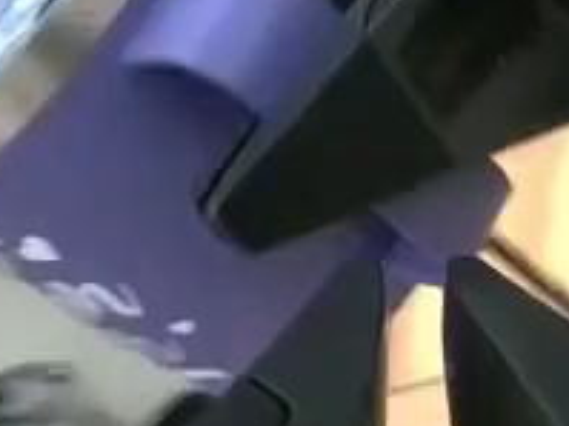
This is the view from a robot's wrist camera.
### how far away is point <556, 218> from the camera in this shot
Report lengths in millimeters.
about 553 millimetres

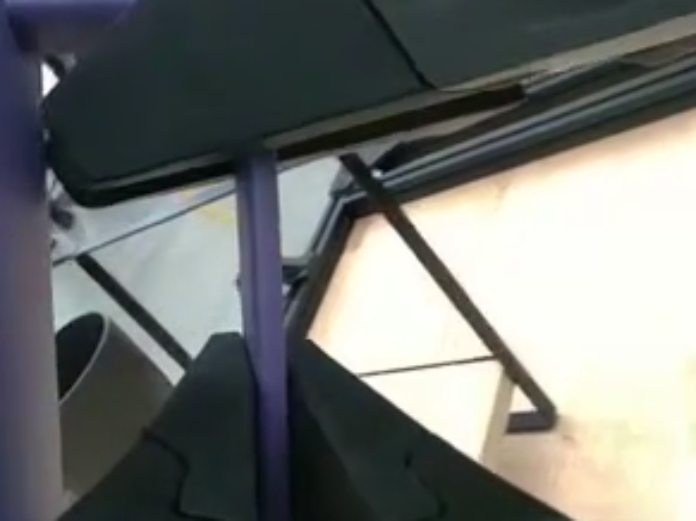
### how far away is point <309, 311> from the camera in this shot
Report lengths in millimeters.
about 576 millimetres

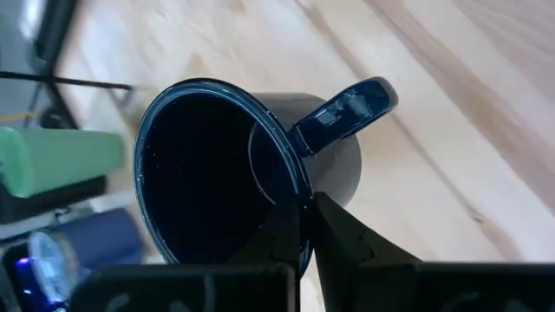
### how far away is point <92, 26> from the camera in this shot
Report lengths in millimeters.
about 504 millimetres

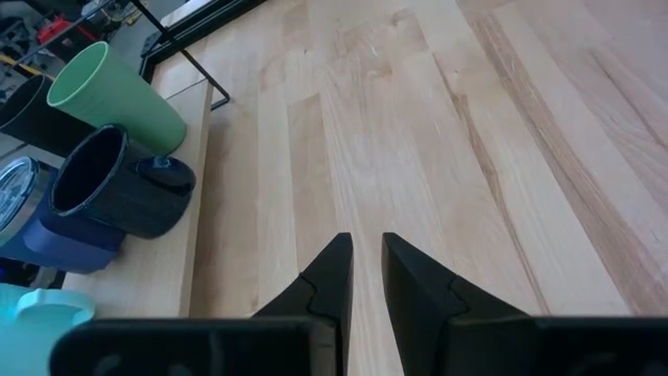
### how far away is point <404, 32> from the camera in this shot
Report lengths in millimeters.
about 409 millimetres

